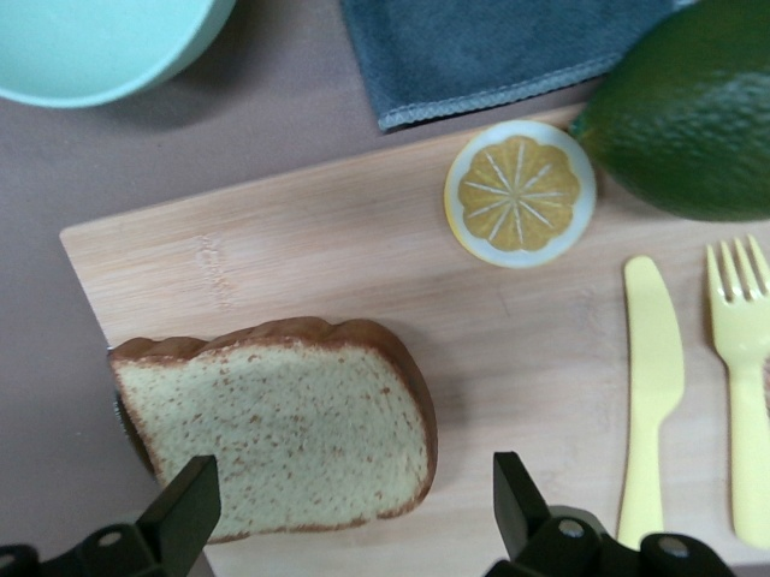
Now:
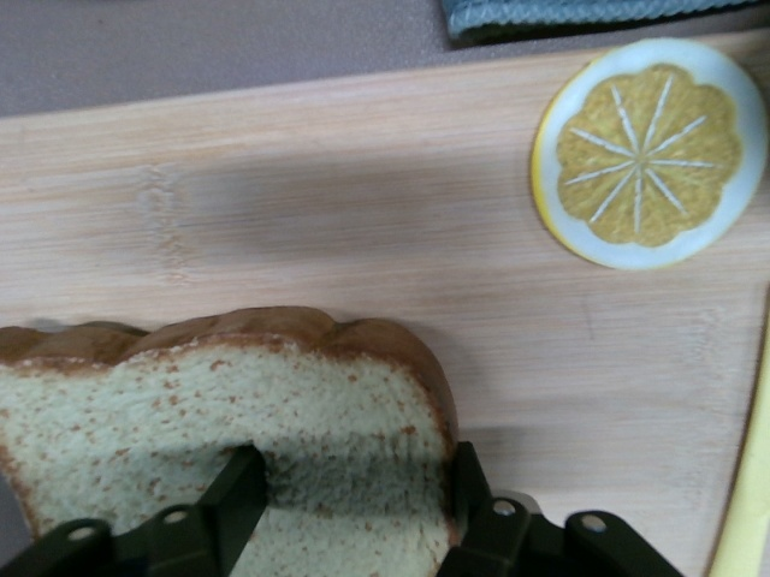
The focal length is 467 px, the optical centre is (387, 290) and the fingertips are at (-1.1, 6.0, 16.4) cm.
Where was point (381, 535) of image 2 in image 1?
[380, 464]
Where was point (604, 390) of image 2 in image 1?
[526, 351]
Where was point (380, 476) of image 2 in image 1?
[372, 423]
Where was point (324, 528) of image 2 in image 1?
[339, 463]
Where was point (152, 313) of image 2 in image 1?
[212, 330]
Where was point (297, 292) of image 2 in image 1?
[305, 307]
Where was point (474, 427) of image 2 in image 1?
[439, 386]
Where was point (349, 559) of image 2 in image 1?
[359, 483]
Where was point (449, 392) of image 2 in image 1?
[413, 363]
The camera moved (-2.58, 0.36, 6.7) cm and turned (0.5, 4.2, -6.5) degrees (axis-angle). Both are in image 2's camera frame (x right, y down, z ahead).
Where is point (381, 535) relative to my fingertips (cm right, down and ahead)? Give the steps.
Same point in image 1: (380, 464)
Lens distortion: small
Without the rotation = (380, 464) rotated by (-0.5, -4.2, 6.5) degrees = (326, 466)
Parallax in y = 466 - 535 = -69 px
Pixels from centre = 466 - 290 = 176 px
Depth = (focal length · move down - pixels from centre · move ahead) / parallax = (467 · 0.36 - 176 · 6.7) / (-69) = (168.12 - 1179.2) / (-69) = -1011.08 / (-69) = 14.7 cm
Right of the camera = (x - centre x) · depth / focal length = (381 - 387) · 14.7 / 467 = -0.2 cm
Down from the camera = (y - centre y) · depth / focal length = (535 - 290) · 14.7 / 467 = 7.7 cm
From the fingertips = (right, down, depth) - fingertips = (-0.2, 7.7, 14.7) - (-1.1, 6.0, 16.4) = (0.9, 1.7, -1.7) cm
Would closing now pinch that exact spot? maybe
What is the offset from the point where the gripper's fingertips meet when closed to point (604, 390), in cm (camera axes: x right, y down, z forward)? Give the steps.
Same point in image 1: (526, 351)
Lens distortion: small
Without the rotation = (526, 351) rotated by (-0.5, -4.2, 6.5) degrees = (482, 367)
Parallax in x = 482 - 604 = -122 px
Pixels from centre = 482 - 387 = 95 px
Depth = (focal length · move right - pixels from centre · move ahead) / parallax = (467 · (-2.58) - 95 · 6.7) / (-122) = (-1204.86 - 636.5) / (-122) = -1841.36 / (-122) = 15.1 cm
Right of the camera = (x - centre x) · depth / focal length = (604 - 387) · 15.1 / 467 = 7.0 cm
Down from the camera = (y - centre y) · depth / focal length = (390 - 290) · 15.1 / 467 = 3.2 cm
From the fingertips = (right, down, depth) - fingertips = (7.0, 3.2, 15.1) - (-1.1, 6.0, 16.4) = (8.1, -2.8, -1.3) cm
Would closing now pinch that exact spot? no
